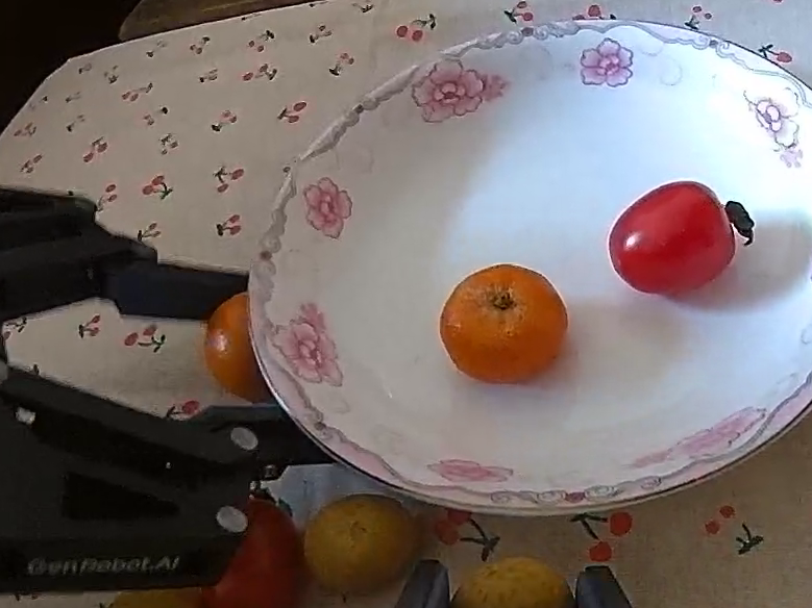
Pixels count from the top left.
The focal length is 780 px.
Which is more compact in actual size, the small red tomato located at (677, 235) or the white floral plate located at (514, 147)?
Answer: small red tomato
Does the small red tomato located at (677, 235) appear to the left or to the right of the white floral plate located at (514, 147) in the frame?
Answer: right
